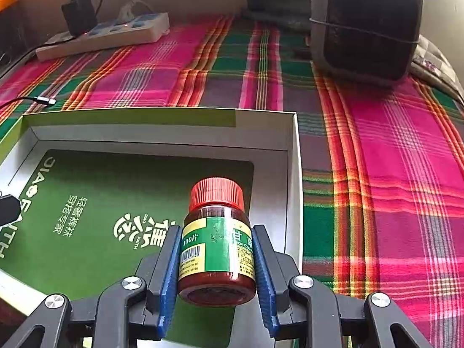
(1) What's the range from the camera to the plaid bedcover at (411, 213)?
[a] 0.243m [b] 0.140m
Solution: b
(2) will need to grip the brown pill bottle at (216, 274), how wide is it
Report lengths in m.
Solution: 0.029m
